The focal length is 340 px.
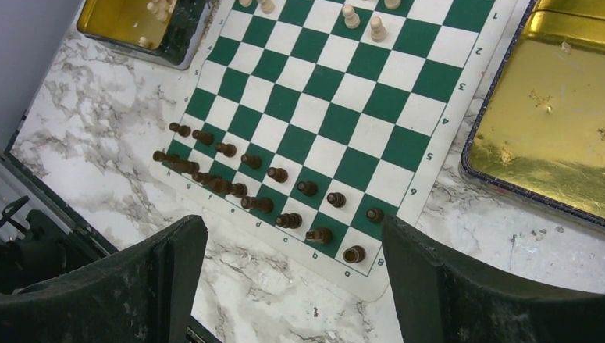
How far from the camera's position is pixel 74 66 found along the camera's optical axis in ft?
1.802

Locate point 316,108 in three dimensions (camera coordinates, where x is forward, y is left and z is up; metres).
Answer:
(0.376, -0.015, 0.069)

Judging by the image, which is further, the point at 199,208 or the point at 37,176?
the point at 37,176

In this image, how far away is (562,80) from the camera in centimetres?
29.0

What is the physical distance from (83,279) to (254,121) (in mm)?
335

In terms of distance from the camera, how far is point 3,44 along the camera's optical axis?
1.837 feet

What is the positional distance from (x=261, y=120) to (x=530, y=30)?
0.918 ft

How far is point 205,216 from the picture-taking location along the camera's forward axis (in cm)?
40.8

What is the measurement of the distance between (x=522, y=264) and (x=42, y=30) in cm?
78.1

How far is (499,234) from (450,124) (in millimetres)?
109

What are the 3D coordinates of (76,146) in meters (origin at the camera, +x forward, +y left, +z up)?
(0.516, 0.347, 0.038)

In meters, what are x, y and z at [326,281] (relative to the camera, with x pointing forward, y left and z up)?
(0.342, -0.025, -0.112)

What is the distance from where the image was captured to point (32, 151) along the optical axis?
0.555m

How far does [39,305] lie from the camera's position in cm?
5.7

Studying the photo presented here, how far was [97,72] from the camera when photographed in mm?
526

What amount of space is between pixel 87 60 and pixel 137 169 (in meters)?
0.222

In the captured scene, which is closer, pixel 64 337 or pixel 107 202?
pixel 64 337

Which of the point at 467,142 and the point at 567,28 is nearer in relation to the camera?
the point at 467,142

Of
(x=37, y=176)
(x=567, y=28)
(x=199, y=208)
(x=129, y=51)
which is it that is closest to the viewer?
(x=567, y=28)

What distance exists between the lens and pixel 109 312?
77 millimetres

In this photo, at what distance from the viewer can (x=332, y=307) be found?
0.336m

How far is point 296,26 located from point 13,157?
1.751 feet

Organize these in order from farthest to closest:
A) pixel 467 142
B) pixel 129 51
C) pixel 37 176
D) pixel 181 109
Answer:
pixel 37 176 → pixel 129 51 → pixel 181 109 → pixel 467 142
